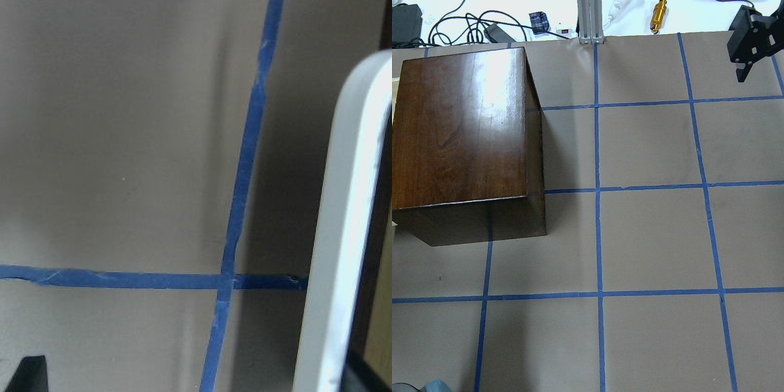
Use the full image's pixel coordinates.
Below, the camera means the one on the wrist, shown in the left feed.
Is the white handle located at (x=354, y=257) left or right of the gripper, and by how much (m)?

Right: 0.054 m

